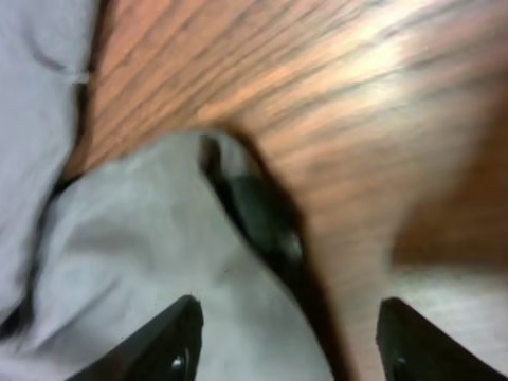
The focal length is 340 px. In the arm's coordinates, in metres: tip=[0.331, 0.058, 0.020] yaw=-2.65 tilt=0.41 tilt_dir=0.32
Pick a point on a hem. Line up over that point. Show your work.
Hem: pixel (258, 217)
Spot straight below the gripper: (323, 259)
Gap right in the picture: about -0.022 m
Gap up in the picture: about 0.014 m
Picture right, in the arm's axes = (cos(yaw), sin(yaw)) = (cos(-2.65), sin(-2.65)) = (-0.882, -0.472)
Picture up, in the arm's axes = (-sin(yaw), cos(yaw)) = (0.472, -0.882)
Move = gap right * picture right + gap up * picture up = -0.022 * (-0.882, -0.472) + 0.014 * (0.472, -0.882) = (0.026, -0.002) m
New position = tip + move = (0.331, 0.058) + (0.026, -0.002) = (0.357, 0.056) m
Distance to move = sqrt(0.026^2 + (-0.002)^2) = 0.026 m
Lined up already (within 0.02 m)? 0.026 >= 0.02, so no
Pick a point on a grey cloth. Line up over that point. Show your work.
Grey cloth: pixel (134, 243)
Spot straight below the gripper: (323, 259)
Gap right in the picture: about -0.083 m
Gap up in the picture: about -0.009 m (as if seen from straight overhead; perspective puts the point's pixel above the landing spot)
Picture right, in the arm's axes = (cos(yaw), sin(yaw)) = (cos(-2.65), sin(-2.65)) = (-0.882, -0.472)
Picture up, in the arm's axes = (-sin(yaw), cos(yaw)) = (0.472, -0.882)
Move = gap right * picture right + gap up * picture up = -0.083 * (-0.882, -0.472) + (-0.009) * (0.472, -0.882) = (0.069, 0.047) m
New position = tip + move = (0.331, 0.058) + (0.069, 0.047) = (0.400, 0.105) m
Distance to move = sqrt(0.069^2 + 0.047^2) = 0.083 m
Lined up already (within 0.02 m)? 0.083 >= 0.02, so no
